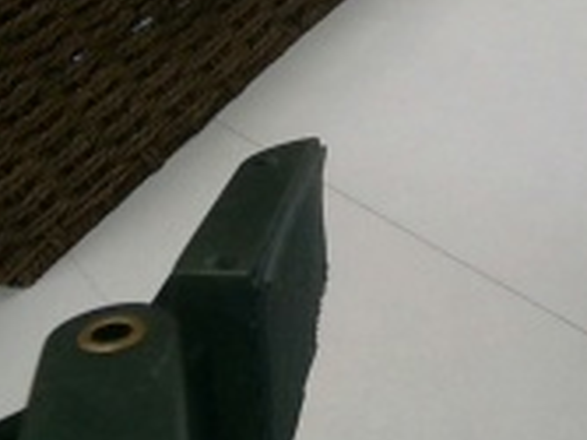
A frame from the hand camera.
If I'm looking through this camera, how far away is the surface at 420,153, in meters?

0.29 m

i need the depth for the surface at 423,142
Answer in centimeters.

29 cm

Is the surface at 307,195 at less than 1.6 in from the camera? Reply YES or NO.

NO

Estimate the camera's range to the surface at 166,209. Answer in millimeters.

357 mm

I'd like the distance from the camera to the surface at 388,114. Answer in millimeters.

318 mm

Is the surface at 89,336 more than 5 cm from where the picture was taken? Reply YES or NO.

YES

